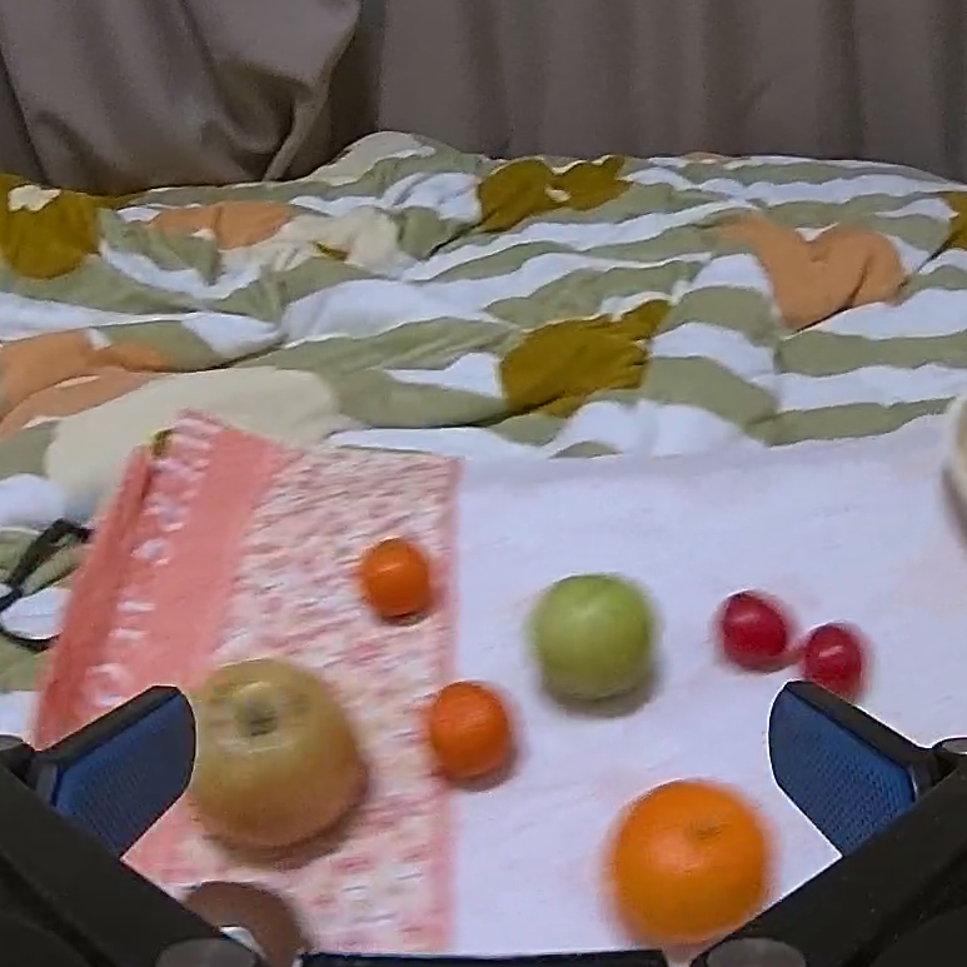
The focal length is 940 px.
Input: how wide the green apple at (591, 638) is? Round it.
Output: The width across the green apple at (591, 638) works out to 5 centimetres.
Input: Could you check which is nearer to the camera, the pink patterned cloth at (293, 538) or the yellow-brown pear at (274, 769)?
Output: For the pink patterned cloth at (293, 538) versus the yellow-brown pear at (274, 769), closer to the camera is the yellow-brown pear.
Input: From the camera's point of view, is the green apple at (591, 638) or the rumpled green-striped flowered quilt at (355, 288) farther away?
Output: Seen from the camera, of the rumpled green-striped flowered quilt at (355, 288) and the green apple at (591, 638) the further one is the rumpled green-striped flowered quilt.
